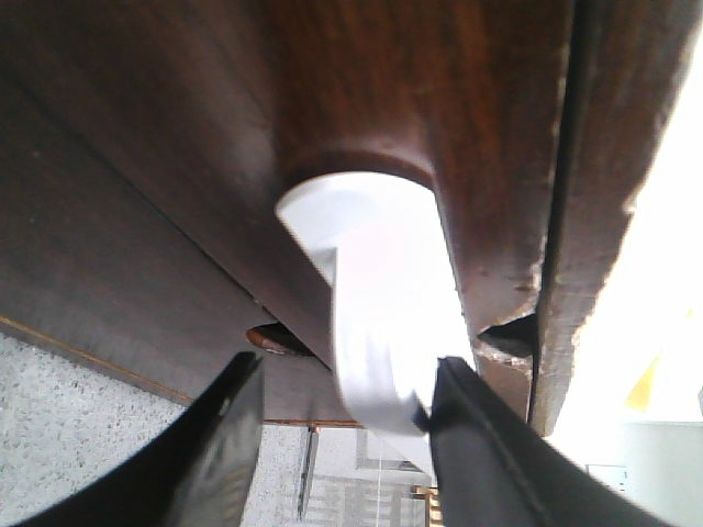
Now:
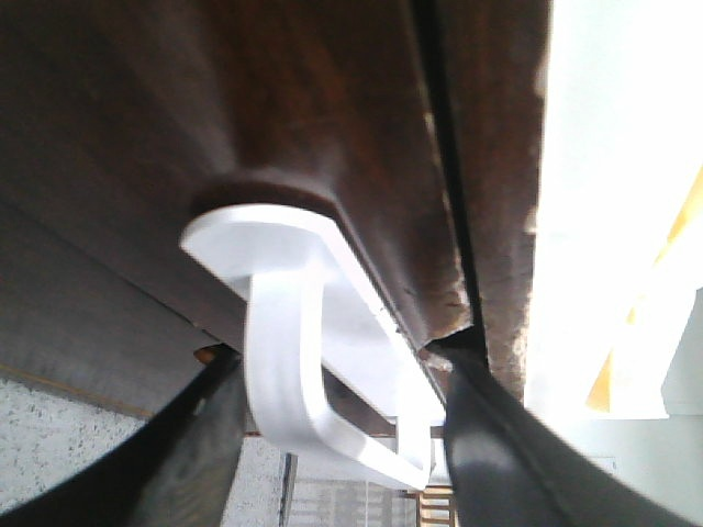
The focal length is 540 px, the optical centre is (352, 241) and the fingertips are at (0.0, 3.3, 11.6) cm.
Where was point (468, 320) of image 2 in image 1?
[533, 306]
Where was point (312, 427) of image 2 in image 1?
[396, 400]
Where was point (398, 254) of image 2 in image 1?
[483, 232]
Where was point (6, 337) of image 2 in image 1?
[55, 305]
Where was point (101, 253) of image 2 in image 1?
[186, 220]
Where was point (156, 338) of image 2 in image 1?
[213, 315]
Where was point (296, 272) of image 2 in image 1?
[379, 247]
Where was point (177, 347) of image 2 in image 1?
[231, 325]
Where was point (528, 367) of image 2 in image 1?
[576, 360]
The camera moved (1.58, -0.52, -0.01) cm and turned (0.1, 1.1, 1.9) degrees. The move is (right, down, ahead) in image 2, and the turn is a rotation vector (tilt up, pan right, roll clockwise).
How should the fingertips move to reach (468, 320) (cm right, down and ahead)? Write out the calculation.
In image 1: (533, 306)
Lens distortion: small
Corrected for the turn = (533, 306) rotated by (-0.1, -1.1, -1.9) degrees = (524, 301)
Parallax in x = 524 - 468 = 56 px
Pixels from centre = 524 - 352 = 172 px
Depth = (focal length * move right - pixels from centre * move ahead) / parallax = (540 * 1.58 - 172 * (-0.01)) / 56 = (853.2 - (-1.72)) / 56 = 854.92 / 56 = 15.3 cm
Right of the camera = (x - centre x) * depth / focal length = (468 - 352) * 15.3 / 540 = 3.3 cm
Down from the camera = (y - centre y) * depth / focal length = (320 - 241) * 15.3 / 540 = 2.2 cm
From the fingertips = (right, down, depth) - fingertips = (3.3, 2.2, 15.3) - (0.0, 3.3, 11.6) = (3.3, -1.1, 3.7) cm
If I closed now, would that point be between the fingertips? no
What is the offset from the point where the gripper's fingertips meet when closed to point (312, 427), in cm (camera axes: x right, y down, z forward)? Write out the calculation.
In image 1: (396, 400)
Lens distortion: small
Corrected for the turn = (396, 400) rotated by (-0.1, -1.1, -1.9) degrees = (391, 399)
Parallax in x = 391 - 312 = 79 px
Pixels from centre = 391 - 352 = 39 px
Depth = (focal length * move right - pixels from centre * move ahead) / parallax = (540 * 1.58 - 39 * (-0.01)) / 79 = (853.2 - (-0.39)) / 79 = 853.59 / 79 = 10.8 cm
Right of the camera = (x - centre x) * depth / focal length = (312 - 352) * 10.8 / 540 = -0.8 cm
Down from the camera = (y - centre y) * depth / focal length = (427 - 241) * 10.8 / 540 = 3.7 cm
From the fingertips = (right, down, depth) - fingertips = (-0.8, 3.7, 10.8) - (0.0, 3.3, 11.6) = (-0.8, 0.4, -0.8) cm
If I closed now, would that point be between the fingertips? yes
